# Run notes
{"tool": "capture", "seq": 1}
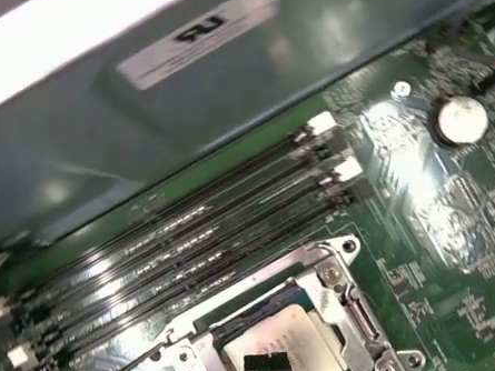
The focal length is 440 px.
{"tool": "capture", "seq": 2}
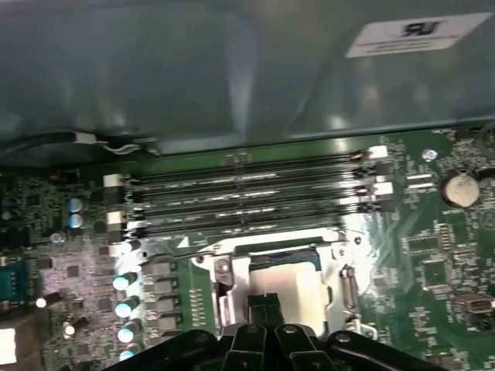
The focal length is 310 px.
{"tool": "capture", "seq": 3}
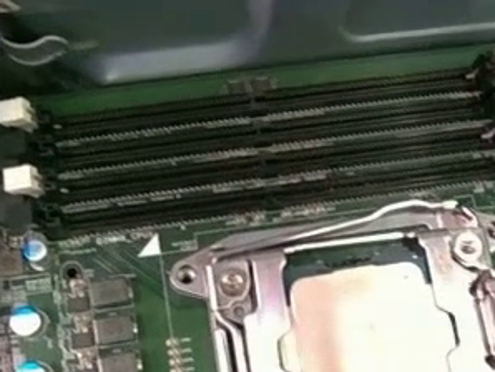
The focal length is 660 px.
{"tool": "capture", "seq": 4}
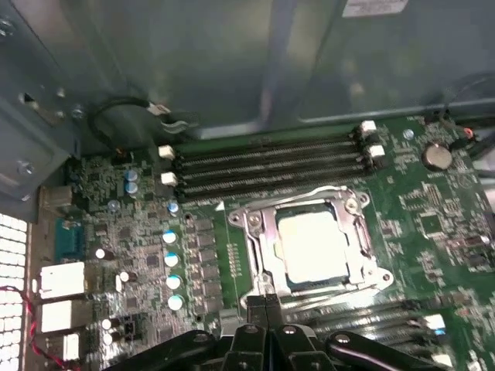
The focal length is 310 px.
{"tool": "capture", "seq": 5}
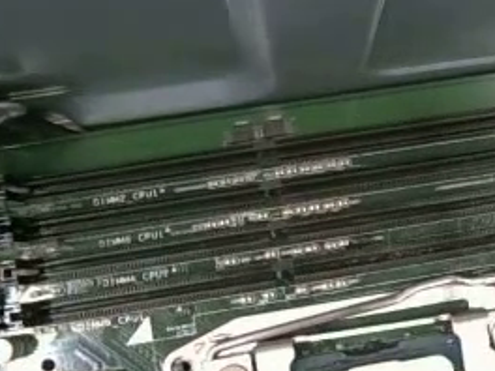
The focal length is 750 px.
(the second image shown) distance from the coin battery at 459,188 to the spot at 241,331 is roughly 0.16 m
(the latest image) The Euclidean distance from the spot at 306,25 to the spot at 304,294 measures 0.07 m.
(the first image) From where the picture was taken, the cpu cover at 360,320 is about 0.18 m away.
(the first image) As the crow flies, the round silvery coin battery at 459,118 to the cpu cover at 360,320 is 0.09 m.
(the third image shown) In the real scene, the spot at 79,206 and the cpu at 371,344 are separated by 0.09 m, point to point.
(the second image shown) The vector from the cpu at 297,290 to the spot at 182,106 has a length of 0.12 m.
